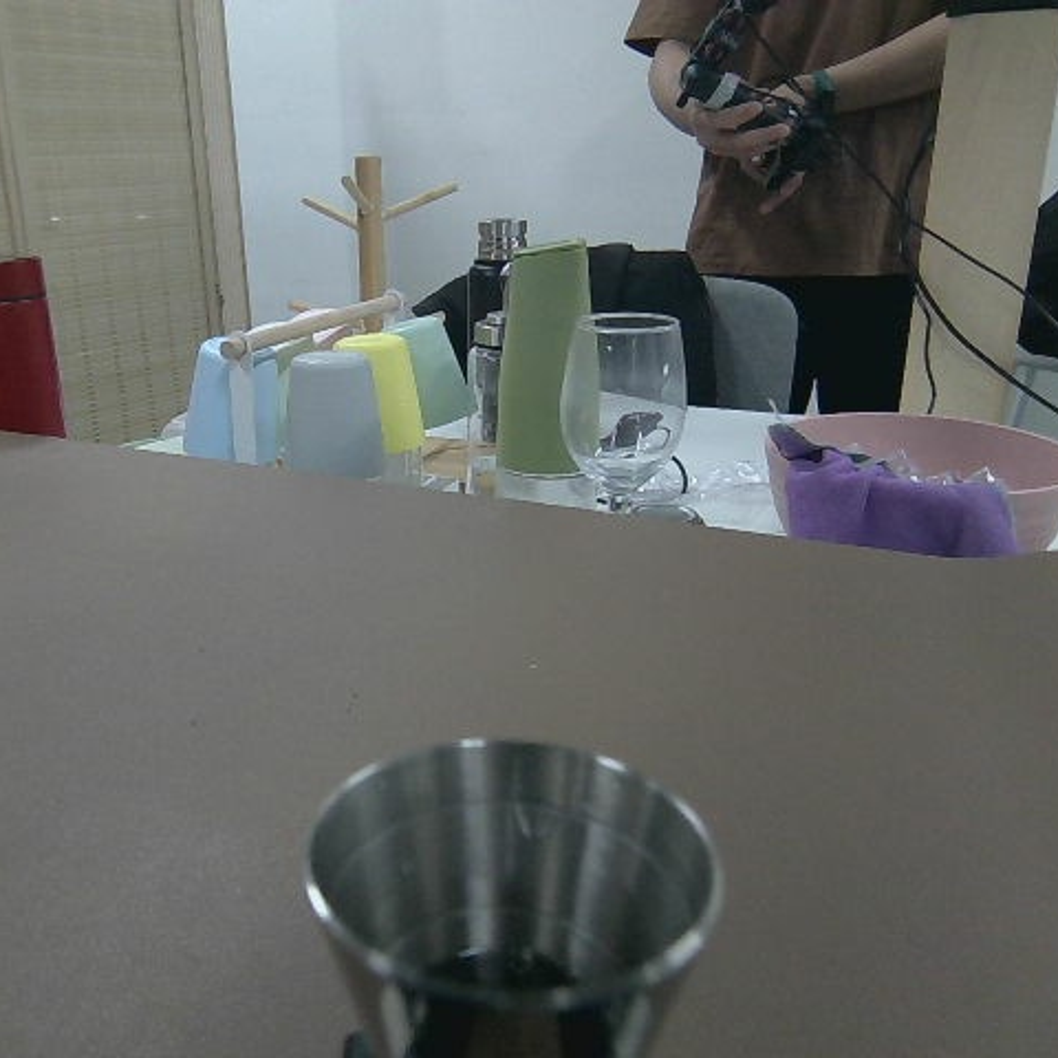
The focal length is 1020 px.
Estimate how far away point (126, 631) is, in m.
0.442
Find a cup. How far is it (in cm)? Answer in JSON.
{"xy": [516, 893], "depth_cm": 22.4}
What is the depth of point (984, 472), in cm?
72.7
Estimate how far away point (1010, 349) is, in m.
0.971
